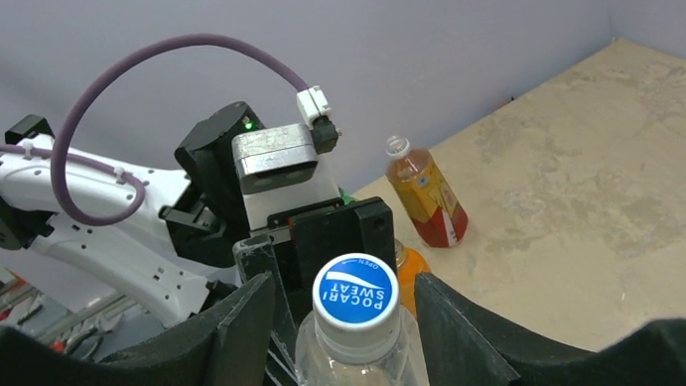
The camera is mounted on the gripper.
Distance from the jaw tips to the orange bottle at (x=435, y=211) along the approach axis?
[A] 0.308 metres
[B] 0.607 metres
[A] 0.308 metres

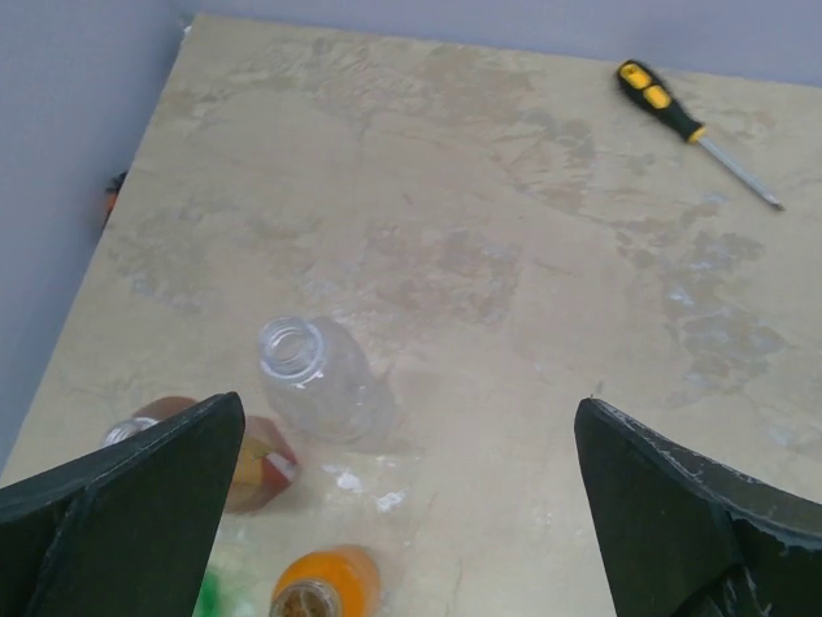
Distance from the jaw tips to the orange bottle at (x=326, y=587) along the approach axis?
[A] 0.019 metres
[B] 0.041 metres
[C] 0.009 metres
[A] 0.019 metres

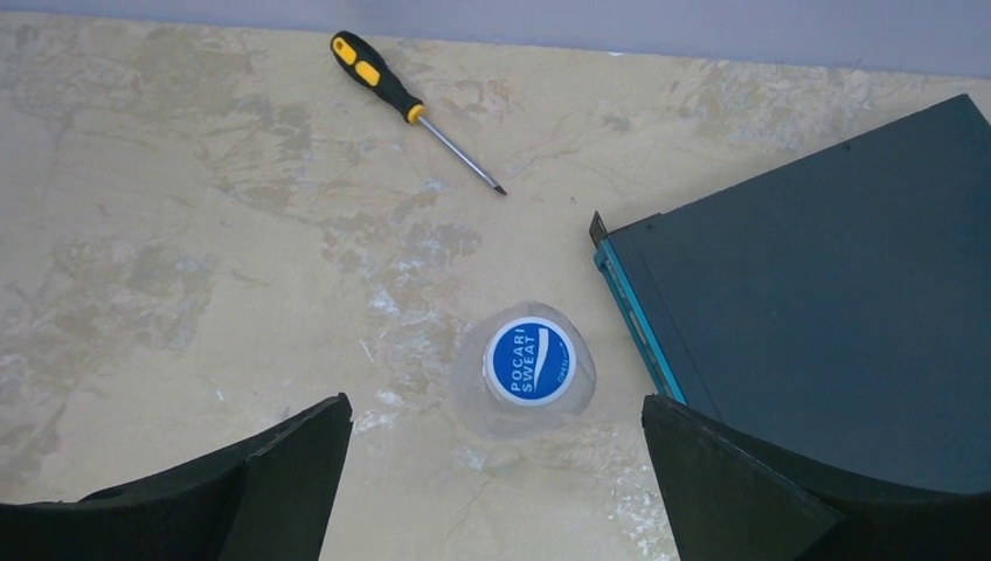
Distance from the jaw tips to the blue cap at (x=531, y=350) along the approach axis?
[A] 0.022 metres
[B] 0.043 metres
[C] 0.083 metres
[A] 0.022 metres

